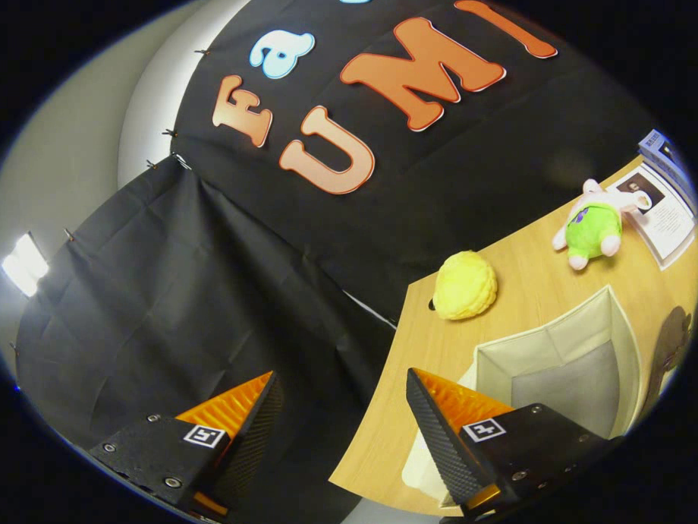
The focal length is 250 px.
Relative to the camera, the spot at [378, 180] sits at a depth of 28.2 in.
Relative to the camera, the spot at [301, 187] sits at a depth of 33.0 in.
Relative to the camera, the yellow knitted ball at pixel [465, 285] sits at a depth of 18.9 in.
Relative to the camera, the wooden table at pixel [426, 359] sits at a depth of 20.5 in.
